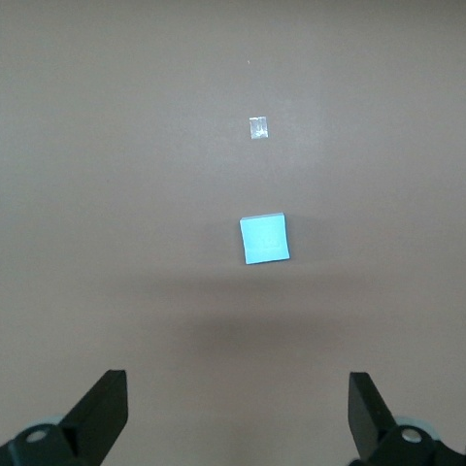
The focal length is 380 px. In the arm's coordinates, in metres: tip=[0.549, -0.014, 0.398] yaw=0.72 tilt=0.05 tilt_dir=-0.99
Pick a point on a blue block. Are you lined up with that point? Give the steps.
Blue block: at (265, 245)
Going straight down, the gripper lands at: (257, 247)
Error right in the picture ≈ 0.011 m
Error up in the picture ≈ 0.004 m
Picture right, in the arm's axes = (cos(yaw), sin(yaw)) = (cos(0.72), sin(0.72)) = (0.752, 0.659)
Picture up, in the arm's axes = (-sin(yaw), cos(yaw)) = (-0.659, 0.752)
Move = error right × picture right + error up × picture up = 0.011 × (0.752, 0.659) + 0.004 × (-0.659, 0.752) = (0.006, 0.010) m
Goal = tip + move = (0.549, -0.014) + (0.006, 0.010) = (0.555, -0.004) m
Distance to move = √(0.006² + 0.010²) = 0.012 m
Lined up (within 0.02 m)? 0.012 < 0.02, so yes
